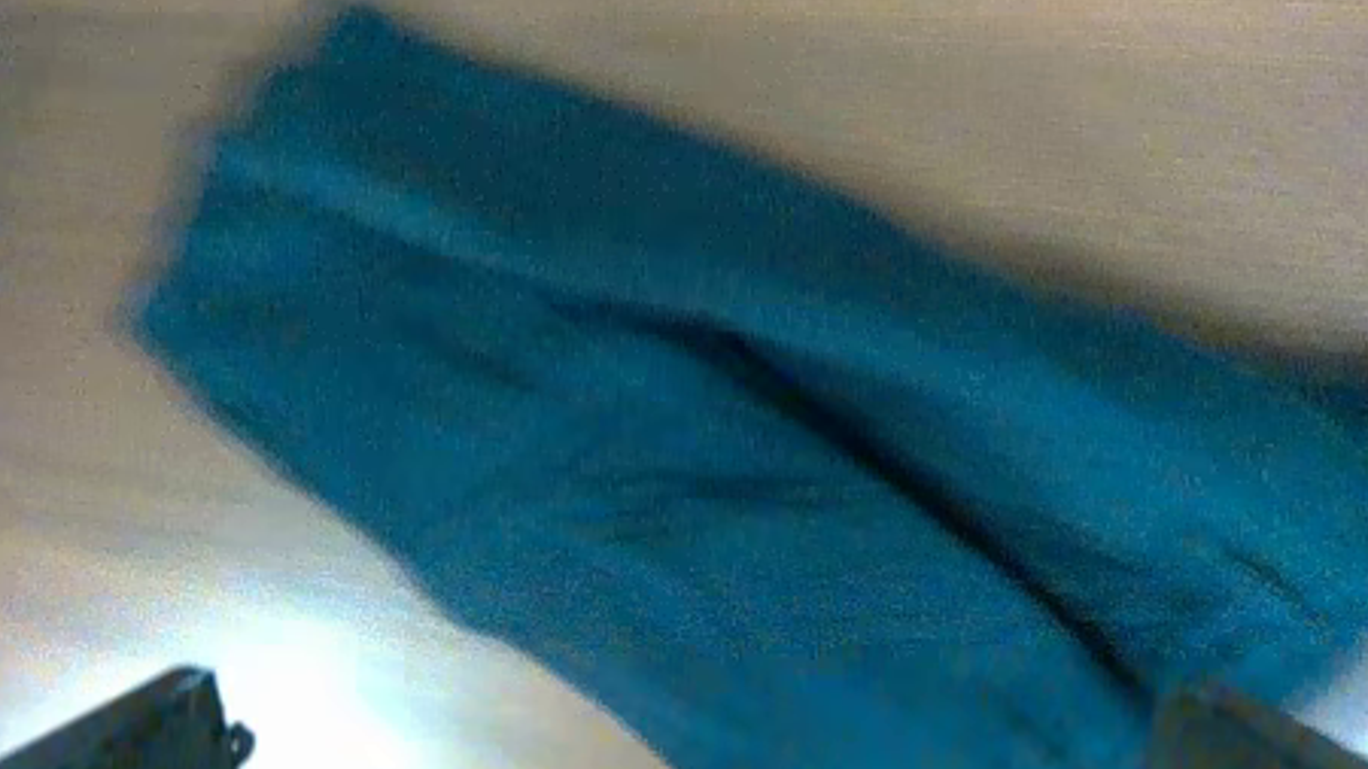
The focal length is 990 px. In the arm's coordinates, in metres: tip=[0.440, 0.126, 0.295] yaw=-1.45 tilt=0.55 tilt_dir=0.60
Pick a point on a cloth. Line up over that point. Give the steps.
Cloth: pixel (849, 496)
Going straight down, the gripper lands at: (894, 497)
Gap right in the image ~ -0.016 m
Gap up in the image ~ 0.000 m
Image right, in the arm's axes = (cos(yaw), sin(yaw)) = (cos(-1.45), sin(-1.45)) = (0.121, -0.993)
Image up, in the arm's axes = (-sin(yaw), cos(yaw)) = (0.993, 0.121)
Move = gap right * image right + gap up * image up = -0.016 * (0.121, -0.993) + 0.000 * (0.993, 0.121) = (-0.002, 0.016) m
Target = tip + move = (0.440, 0.126) + (-0.002, 0.016) = (0.438, 0.142) m
Distance to move = sqrt((-0.002)**2 + 0.016**2) = 0.016 m
Lined up before the move (within 0.02 m)? 0.016 < 0.02, so yes
